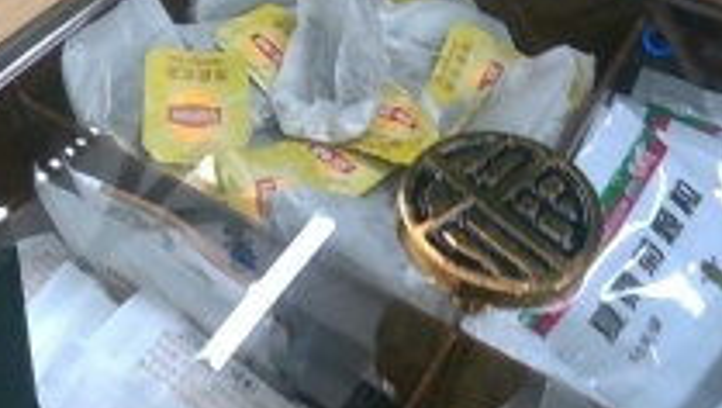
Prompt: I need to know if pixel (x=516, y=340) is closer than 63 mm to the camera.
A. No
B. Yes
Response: A

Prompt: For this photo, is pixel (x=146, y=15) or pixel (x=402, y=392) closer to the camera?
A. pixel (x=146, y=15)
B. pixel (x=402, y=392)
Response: B

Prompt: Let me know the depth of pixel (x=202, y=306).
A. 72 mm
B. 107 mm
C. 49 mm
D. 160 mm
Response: D

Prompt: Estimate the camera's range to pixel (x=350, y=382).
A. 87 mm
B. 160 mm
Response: B

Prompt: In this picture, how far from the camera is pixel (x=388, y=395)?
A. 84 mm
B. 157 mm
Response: B

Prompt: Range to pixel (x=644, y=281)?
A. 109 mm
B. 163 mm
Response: B

